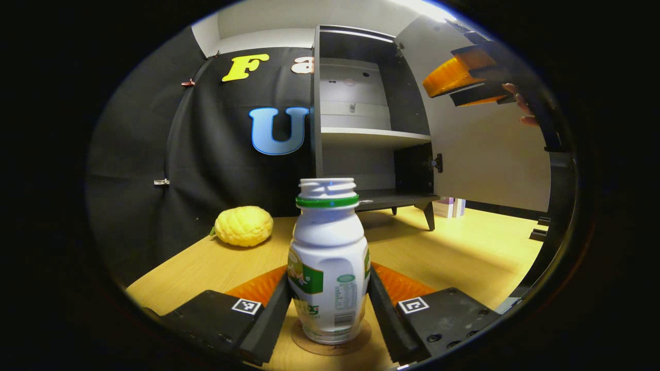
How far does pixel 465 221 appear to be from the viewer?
0.496 m

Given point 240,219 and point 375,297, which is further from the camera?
point 240,219

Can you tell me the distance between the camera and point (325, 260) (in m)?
0.087

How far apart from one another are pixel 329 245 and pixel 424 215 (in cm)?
73.0

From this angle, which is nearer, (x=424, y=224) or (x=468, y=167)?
(x=468, y=167)

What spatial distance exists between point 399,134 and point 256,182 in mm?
690

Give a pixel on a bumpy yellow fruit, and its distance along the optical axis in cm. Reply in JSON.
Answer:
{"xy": [243, 225], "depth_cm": 41.4}

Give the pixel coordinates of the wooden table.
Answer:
(464, 257)

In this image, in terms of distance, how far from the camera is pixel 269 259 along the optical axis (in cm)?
36.6

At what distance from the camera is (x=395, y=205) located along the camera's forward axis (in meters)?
0.426

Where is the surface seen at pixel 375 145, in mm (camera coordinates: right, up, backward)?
(166, 173, -550)

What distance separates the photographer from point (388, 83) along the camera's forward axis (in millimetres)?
626

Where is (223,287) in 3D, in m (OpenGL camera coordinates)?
(-0.209, -0.222, -0.218)

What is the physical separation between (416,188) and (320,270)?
557 mm

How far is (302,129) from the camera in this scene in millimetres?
813

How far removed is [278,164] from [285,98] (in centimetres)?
44.2

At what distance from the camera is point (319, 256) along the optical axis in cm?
8.8

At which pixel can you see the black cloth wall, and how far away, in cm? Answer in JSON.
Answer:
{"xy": [205, 170], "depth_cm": 71.0}

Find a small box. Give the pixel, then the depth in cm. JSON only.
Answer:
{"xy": [449, 207], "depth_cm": 57.1}

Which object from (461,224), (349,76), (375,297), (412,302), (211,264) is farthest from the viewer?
(349,76)

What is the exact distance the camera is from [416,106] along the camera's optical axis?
469 millimetres
